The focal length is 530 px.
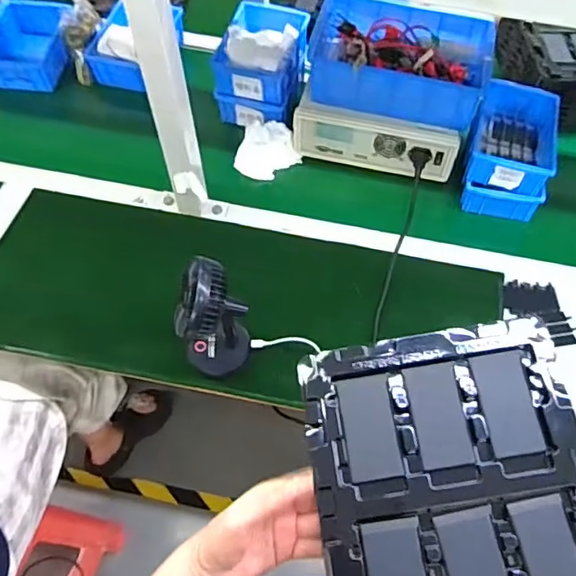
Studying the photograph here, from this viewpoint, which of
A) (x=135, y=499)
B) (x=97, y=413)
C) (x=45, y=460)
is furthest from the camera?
(x=135, y=499)

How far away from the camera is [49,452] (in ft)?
3.131

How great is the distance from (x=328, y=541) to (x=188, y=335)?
32.2 centimetres

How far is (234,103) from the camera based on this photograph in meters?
1.055

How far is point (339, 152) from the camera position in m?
1.004

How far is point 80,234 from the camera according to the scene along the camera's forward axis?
95.1 cm

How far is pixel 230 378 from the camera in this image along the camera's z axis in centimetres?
78.0

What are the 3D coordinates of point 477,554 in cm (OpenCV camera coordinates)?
(14.5, 20.4, 37.9)

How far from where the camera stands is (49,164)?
226.0 cm

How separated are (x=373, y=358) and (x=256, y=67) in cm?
72.6

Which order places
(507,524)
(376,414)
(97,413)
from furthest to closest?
(97,413), (376,414), (507,524)

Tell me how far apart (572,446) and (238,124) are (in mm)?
870

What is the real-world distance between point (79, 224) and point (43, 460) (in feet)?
1.358

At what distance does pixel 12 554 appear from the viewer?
2.853 ft

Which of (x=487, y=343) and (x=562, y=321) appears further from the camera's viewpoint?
(x=562, y=321)

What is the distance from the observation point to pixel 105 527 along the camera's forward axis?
1315 millimetres

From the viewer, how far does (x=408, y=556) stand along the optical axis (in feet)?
1.257

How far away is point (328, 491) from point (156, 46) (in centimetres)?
56.9

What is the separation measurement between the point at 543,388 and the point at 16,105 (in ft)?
4.139

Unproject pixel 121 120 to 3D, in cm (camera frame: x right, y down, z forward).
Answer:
(-36.5, -36.6, 126.6)

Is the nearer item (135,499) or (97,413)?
(97,413)

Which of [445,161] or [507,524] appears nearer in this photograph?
[507,524]

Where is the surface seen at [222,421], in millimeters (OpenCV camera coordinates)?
(-209, 447, 1744)
